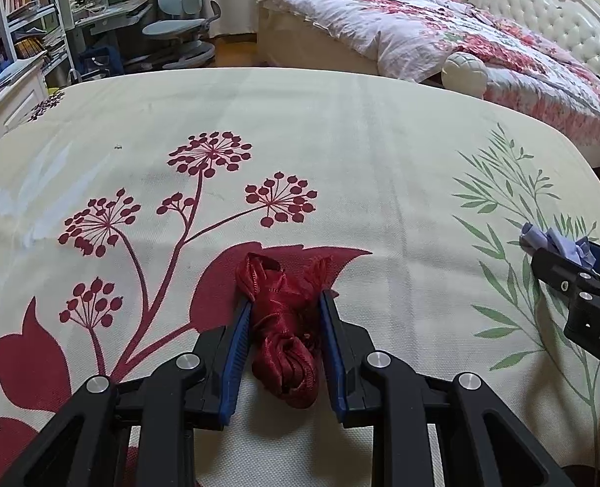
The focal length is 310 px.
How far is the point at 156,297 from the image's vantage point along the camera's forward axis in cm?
12.8

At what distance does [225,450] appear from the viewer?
0.09 metres

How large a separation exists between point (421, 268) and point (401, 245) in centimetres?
1.7

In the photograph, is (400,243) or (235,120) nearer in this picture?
(400,243)

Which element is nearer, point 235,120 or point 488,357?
point 488,357

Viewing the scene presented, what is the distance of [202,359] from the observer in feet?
0.25

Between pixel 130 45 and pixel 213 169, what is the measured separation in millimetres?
2695

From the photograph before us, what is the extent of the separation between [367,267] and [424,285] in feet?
0.10

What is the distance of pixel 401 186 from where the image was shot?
0.18 metres

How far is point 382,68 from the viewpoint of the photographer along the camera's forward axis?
0.54m

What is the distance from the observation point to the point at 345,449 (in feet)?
0.31

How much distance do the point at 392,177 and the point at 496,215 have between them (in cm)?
7.8

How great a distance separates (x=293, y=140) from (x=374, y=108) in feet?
0.31

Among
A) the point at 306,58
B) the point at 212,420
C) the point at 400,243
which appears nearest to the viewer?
the point at 212,420

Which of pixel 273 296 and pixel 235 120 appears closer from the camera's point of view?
pixel 273 296

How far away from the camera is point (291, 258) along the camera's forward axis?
14.6 cm

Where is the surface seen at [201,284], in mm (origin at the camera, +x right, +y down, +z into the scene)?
(-45, 19, 134)

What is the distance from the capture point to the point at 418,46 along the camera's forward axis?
487 millimetres

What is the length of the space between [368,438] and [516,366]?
0.08 metres

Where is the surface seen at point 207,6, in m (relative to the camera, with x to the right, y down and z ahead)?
(-0.692, -1.826, 1.740)

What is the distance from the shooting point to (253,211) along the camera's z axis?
16.4 centimetres

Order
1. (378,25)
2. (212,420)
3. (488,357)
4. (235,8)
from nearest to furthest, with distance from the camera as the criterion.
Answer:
(212,420) → (488,357) → (378,25) → (235,8)

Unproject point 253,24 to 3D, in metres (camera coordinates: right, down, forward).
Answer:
(-0.382, -1.924, 2.157)
